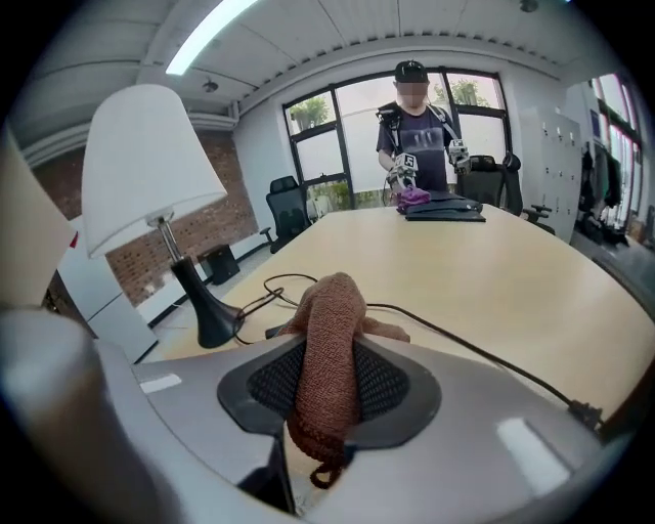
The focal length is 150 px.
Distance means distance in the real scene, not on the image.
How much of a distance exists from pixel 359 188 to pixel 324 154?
836 mm

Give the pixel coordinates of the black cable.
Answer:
[462,344]

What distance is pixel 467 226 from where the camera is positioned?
0.44 metres

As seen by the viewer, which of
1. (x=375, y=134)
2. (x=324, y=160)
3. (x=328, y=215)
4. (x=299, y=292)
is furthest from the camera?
(x=324, y=160)

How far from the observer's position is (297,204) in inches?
71.97

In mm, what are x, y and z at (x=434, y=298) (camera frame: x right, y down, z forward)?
(170, 66, 218)

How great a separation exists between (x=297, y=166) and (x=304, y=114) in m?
0.94

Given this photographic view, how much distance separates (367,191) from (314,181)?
96.5 cm

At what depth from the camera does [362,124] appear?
1879 mm

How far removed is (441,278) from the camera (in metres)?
0.25

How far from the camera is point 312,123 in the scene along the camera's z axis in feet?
6.90

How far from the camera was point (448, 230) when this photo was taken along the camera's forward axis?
436 mm

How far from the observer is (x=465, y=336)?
0.15 m

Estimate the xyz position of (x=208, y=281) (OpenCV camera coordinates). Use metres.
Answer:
(-1.977, 0.400, 2.133)

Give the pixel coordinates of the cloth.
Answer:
(325, 344)

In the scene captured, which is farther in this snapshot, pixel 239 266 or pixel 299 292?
pixel 239 266

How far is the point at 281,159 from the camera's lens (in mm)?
2337

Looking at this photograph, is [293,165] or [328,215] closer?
[328,215]

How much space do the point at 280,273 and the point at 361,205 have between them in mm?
2414
